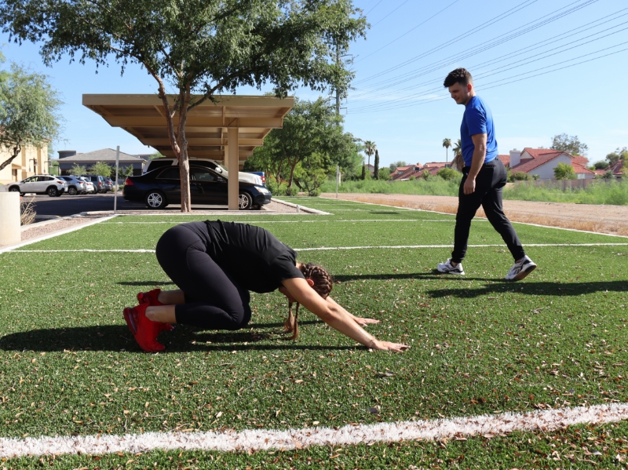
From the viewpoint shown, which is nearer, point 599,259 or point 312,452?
point 312,452

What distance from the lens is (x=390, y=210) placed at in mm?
19797

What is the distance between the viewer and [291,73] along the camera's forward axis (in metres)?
17.2

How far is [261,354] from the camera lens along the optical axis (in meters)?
3.59

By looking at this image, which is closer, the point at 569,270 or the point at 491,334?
the point at 491,334

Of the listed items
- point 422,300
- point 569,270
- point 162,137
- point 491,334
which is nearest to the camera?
point 491,334

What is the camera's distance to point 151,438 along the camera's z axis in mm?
2443

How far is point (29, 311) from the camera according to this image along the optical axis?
4535mm

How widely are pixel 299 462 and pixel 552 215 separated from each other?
20882 millimetres

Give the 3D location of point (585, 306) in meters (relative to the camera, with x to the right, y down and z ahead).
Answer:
(2.34, 0.62, 4.84)

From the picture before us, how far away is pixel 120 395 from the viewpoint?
291 cm

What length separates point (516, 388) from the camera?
9.93 feet

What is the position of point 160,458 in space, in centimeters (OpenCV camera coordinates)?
(-63, 91, 229)

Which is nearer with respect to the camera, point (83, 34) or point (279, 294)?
point (279, 294)

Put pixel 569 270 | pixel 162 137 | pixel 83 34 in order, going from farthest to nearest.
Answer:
pixel 162 137 → pixel 83 34 → pixel 569 270

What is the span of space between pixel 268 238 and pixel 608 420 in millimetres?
2076

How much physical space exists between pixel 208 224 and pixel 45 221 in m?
11.8

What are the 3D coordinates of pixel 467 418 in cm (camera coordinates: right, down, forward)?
(73, 87, 266)

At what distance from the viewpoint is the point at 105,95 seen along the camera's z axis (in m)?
18.2

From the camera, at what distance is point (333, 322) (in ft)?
11.1

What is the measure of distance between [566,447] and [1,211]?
29.8 feet

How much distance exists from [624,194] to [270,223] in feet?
78.4

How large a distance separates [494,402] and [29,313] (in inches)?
141
